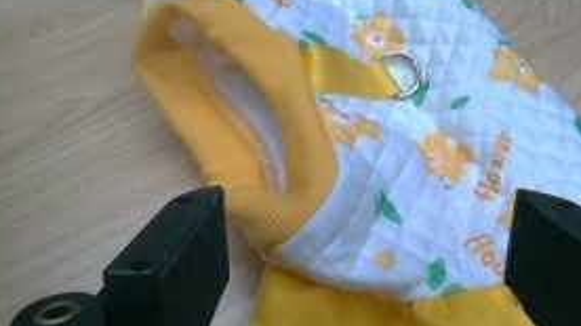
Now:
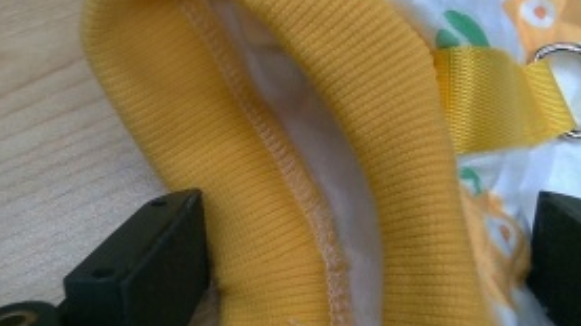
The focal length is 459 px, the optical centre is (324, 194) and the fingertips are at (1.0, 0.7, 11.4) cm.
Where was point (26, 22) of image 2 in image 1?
[94, 81]
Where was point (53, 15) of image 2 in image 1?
[109, 76]
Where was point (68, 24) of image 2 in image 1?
[117, 80]
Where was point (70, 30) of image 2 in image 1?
[118, 82]
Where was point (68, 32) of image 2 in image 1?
[117, 84]
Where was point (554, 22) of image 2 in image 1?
[385, 43]
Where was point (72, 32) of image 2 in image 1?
[119, 83]
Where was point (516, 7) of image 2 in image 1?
[363, 38]
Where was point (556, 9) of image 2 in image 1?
[385, 36]
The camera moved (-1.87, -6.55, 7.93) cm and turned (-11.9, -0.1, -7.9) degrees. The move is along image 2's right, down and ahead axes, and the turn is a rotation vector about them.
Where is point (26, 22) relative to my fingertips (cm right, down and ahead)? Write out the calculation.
Match in image 1: (94, 81)
Lens distortion: small
Without the rotation = (94, 81) rotated by (11.9, 0.1, 7.9) degrees = (101, -61)
Parallax in y = -61 - 22 = -83 px
Pixels from centre = -61 - 194 = -255 px
Depth = (focal length * move down - pixels from centre * move ahead) / parallax = (459 * (-6.55) - (-255) * 7.93) / (-83) = (-3006.45 - (-2022.15)) / (-83) = -984.3 / (-83) = 11.9 cm
Right of the camera = (x - centre x) * depth / focal length = (26 - 324) * 11.9 / 459 = -7.7 cm
Down from the camera = (y - centre y) * depth / focal length = (22 - 194) * 11.9 / 459 = -4.5 cm
Offset = (right, down, depth) - fingertips = (-7.7, -4.5, 11.9) - (1.0, 0.7, 11.4) = (-8.7, -5.2, 0.5) cm
If I closed now, would that point be between the fingertips? no
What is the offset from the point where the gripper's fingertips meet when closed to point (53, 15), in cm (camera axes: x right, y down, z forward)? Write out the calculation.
Match in image 1: (109, 76)
Lens distortion: small
Without the rotation = (109, 76) rotated by (11.9, 0.1, 7.9) degrees = (118, -65)
Parallax in y = -65 - 15 = -80 px
Pixels from centre = -65 - 194 = -259 px
Depth = (focal length * move down - pixels from centre * move ahead) / parallax = (459 * (-6.55) - (-259) * 7.93) / (-80) = (-3006.45 - (-2053.87)) / (-80) = -952.58 / (-80) = 11.9 cm
Right of the camera = (x - centre x) * depth / focal length = (53 - 324) * 11.9 / 459 = -7.0 cm
Down from the camera = (y - centre y) * depth / focal length = (15 - 194) * 11.9 / 459 = -4.6 cm
Offset = (right, down, depth) - fingertips = (-7.0, -4.6, 11.9) - (1.0, 0.7, 11.4) = (-8.0, -5.3, 0.5) cm
If I closed now, would that point be between the fingertips? no
